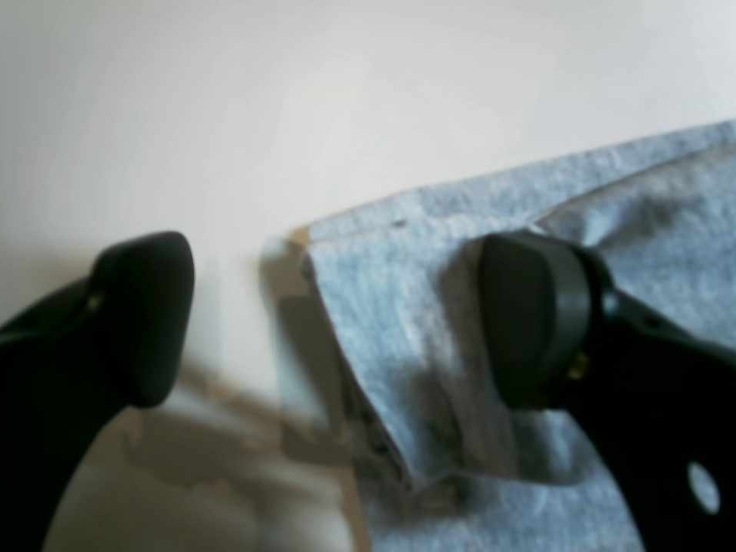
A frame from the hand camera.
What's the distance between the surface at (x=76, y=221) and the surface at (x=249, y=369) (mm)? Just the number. 86
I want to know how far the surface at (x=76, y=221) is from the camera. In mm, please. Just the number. 150
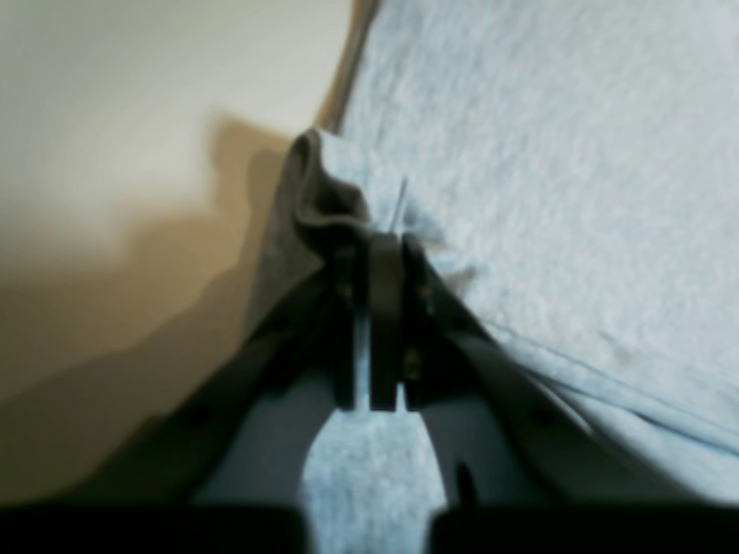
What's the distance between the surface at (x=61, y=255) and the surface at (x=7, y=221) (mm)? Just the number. 14
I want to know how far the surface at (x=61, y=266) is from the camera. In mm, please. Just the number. 102
